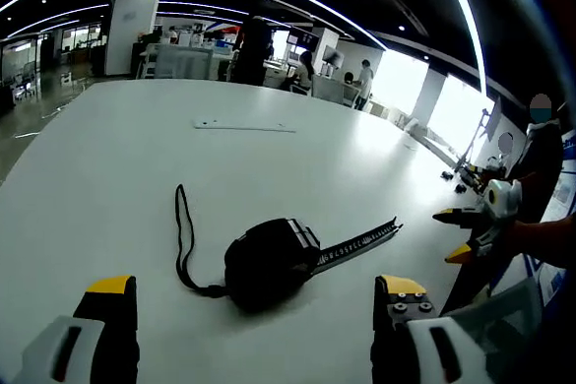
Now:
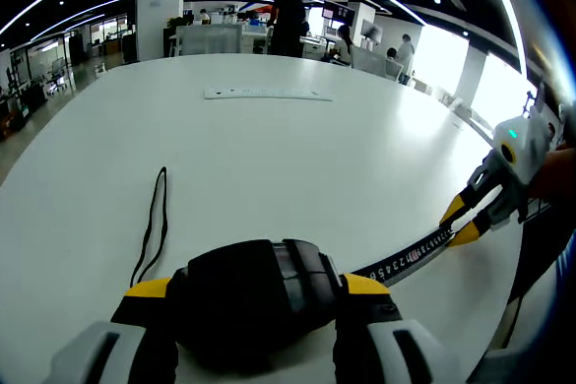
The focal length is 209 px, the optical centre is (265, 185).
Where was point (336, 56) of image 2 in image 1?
[296, 81]
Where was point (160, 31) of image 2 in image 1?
[129, 45]
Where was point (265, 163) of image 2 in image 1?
[255, 184]
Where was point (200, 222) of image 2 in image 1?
[219, 224]
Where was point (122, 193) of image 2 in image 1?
[147, 204]
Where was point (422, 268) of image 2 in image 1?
[375, 252]
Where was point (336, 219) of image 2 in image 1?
[310, 221]
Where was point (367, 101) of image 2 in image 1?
[327, 131]
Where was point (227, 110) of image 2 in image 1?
[217, 139]
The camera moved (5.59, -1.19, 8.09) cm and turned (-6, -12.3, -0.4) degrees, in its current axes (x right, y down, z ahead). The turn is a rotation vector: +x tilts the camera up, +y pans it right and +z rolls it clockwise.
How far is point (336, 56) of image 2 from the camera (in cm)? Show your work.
Match in image 1: (296, 81)
Lens distortion: too large to triangulate
Estimated depth ≈ 258.5 cm
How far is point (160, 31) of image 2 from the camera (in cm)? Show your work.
Match in image 1: (129, 45)
Lens distortion: too large to triangulate
Estimated depth ≈ 344.2 cm
